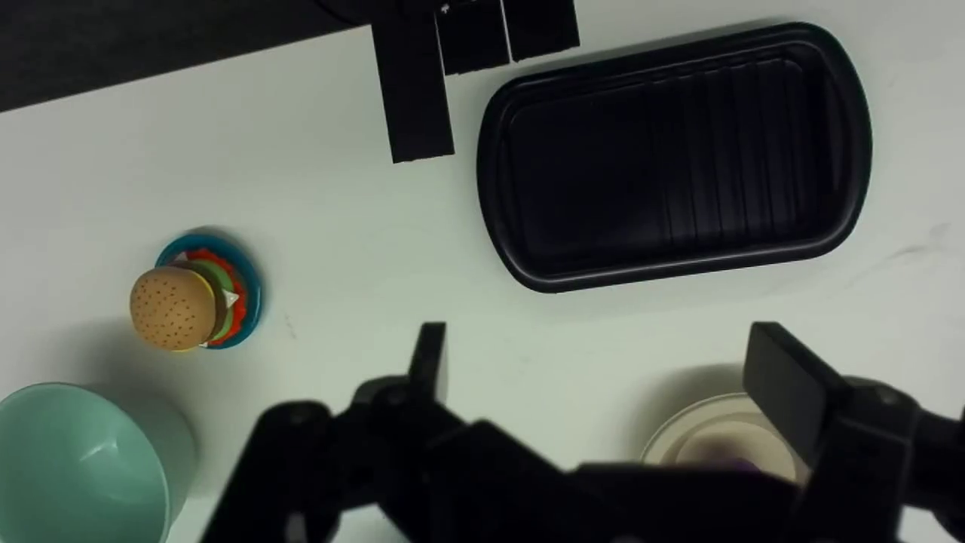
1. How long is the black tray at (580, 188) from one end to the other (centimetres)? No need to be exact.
26 cm
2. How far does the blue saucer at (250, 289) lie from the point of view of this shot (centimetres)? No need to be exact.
45 cm
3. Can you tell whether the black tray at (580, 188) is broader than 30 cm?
no
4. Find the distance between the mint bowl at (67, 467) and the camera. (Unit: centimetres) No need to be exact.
47 cm
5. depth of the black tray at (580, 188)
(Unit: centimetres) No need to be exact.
40 cm
